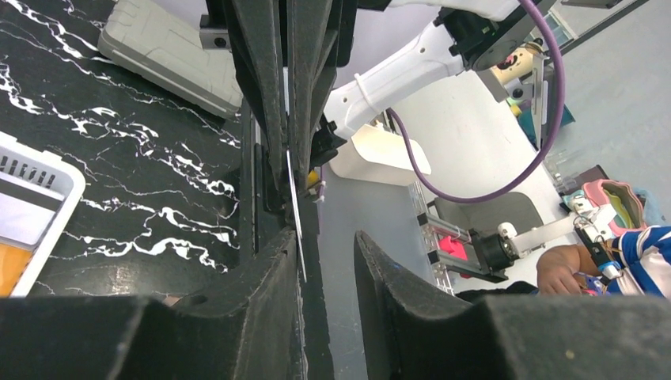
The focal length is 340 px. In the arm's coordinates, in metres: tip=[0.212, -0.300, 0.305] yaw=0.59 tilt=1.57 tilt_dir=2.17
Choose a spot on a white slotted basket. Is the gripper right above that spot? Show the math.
White slotted basket: at (33, 165)
Spot straight below the gripper: (106, 359)
Gap right in the image ≈ -0.127 m
Gap up in the image ≈ 0.136 m
Image right, in the arm's axes = (cos(yaw), sin(yaw)) = (cos(0.59), sin(0.59)) = (0.831, 0.556)
Image up, in the arm's axes = (-sin(yaw), cos(yaw)) = (-0.556, 0.831)
Move = gap right · image right + gap up · image up = -0.127 · (0.831, 0.556) + 0.136 · (-0.556, 0.831) = (-0.181, 0.042) m
New position = tip + move = (0.212, -0.300) + (-0.181, 0.042) = (0.031, -0.258) m
Distance to move = √((-0.181)² + 0.042²) = 0.186 m
Lined up (within 0.02 m)? 0.186 ≥ 0.02, so no
